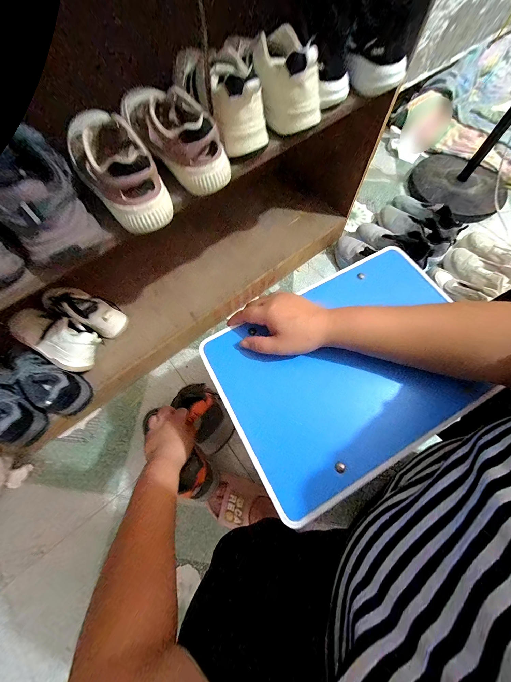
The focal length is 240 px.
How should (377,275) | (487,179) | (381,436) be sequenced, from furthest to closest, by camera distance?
(487,179) > (377,275) > (381,436)

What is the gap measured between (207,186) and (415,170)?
1016mm

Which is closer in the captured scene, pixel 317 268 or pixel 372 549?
pixel 372 549

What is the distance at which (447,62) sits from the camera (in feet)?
3.502

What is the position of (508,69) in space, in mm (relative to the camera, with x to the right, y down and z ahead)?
(1182, -1265, 1125)

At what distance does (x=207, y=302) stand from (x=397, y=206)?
846mm

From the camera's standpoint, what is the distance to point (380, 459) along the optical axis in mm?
276

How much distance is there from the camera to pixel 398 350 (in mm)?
273

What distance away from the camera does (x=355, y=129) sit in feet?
1.993

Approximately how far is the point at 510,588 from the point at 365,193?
1211 mm

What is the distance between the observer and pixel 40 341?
586mm

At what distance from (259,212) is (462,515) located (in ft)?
2.960

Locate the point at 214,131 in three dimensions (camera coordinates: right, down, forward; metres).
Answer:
(-0.059, -0.302, 0.348)

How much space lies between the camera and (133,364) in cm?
67.5

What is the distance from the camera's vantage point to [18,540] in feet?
2.001

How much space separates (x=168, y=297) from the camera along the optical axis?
2.369 ft

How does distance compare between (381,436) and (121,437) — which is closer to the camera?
(381,436)

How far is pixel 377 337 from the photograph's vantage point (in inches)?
10.66

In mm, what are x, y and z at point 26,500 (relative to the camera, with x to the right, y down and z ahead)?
(-605, 421, 637)

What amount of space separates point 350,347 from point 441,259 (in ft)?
2.648

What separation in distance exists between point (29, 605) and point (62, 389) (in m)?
0.530

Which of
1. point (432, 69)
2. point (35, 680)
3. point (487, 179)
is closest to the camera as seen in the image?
point (35, 680)
